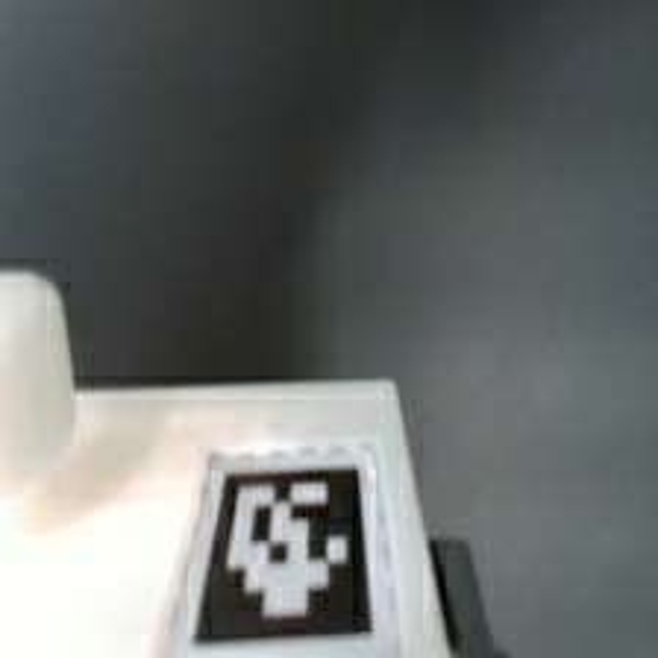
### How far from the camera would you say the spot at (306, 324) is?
128 mm.

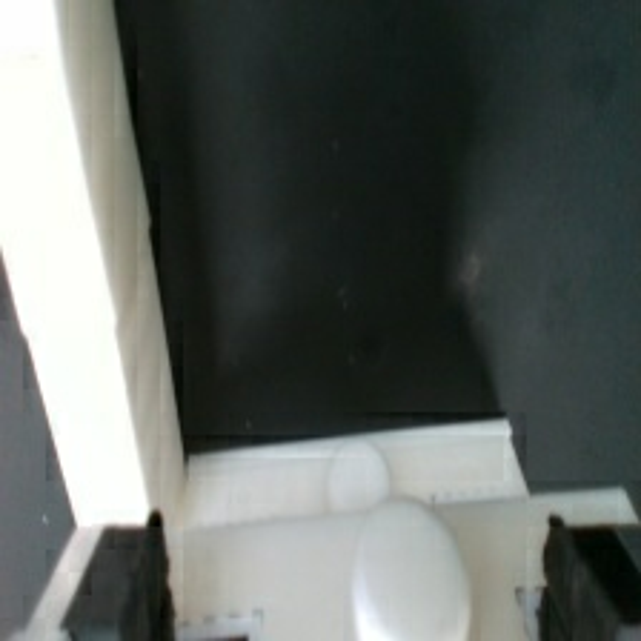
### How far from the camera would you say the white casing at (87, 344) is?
106 mm.

